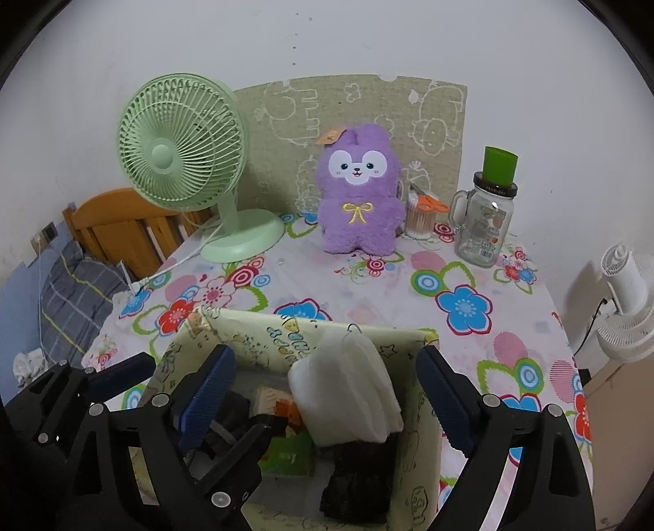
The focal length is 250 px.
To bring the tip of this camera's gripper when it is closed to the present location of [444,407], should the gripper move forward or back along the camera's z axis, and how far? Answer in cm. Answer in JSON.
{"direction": "back", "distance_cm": 5.0}

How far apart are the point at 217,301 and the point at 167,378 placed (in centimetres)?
20.0

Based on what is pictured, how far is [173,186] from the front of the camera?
0.932 ft

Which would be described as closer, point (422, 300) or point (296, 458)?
point (296, 458)

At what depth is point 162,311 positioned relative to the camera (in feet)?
1.096

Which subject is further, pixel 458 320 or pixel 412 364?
pixel 458 320

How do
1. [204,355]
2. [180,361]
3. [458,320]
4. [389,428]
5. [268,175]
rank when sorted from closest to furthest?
[389,428], [180,361], [204,355], [458,320], [268,175]

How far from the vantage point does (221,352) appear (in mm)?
103

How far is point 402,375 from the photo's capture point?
190mm

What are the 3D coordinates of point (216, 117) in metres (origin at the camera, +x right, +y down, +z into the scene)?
(-0.131, -0.196, 0.236)

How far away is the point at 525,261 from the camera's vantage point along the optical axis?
14.10 inches

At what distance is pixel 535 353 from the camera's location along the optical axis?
22.6cm

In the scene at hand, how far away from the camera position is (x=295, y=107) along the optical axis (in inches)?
15.07

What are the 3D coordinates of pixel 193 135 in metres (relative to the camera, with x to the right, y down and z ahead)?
(-0.161, -0.176, 0.240)

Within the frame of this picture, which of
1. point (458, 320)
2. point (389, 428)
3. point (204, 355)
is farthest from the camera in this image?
point (458, 320)

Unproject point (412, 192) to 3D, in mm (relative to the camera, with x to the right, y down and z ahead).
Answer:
(154, -154, 408)

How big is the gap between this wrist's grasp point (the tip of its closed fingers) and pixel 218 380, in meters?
0.059

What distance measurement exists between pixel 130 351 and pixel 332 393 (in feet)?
1.039

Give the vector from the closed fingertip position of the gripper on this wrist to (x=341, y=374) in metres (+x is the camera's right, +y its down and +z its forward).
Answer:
(0.008, 0.019, 0.012)

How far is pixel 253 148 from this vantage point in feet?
1.486

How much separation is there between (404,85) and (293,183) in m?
0.297

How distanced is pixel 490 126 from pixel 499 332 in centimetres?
35.6

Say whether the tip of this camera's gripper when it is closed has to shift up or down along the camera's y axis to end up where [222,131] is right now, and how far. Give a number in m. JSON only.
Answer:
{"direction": "up", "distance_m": 0.218}

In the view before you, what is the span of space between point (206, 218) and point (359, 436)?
591 mm

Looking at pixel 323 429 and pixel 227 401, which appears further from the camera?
pixel 227 401

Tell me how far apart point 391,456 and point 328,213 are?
1.092 ft

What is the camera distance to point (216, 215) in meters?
0.571
